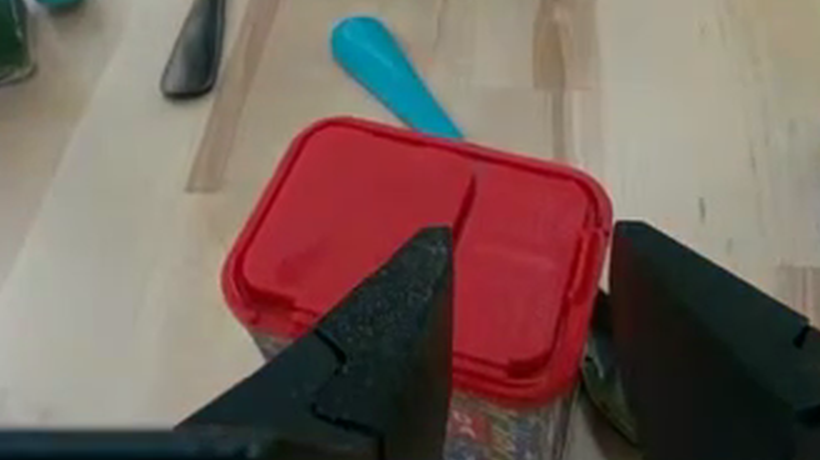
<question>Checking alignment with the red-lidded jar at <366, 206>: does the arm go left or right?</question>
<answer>Left.</answer>
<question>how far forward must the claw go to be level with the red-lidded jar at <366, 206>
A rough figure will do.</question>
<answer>4cm.</answer>
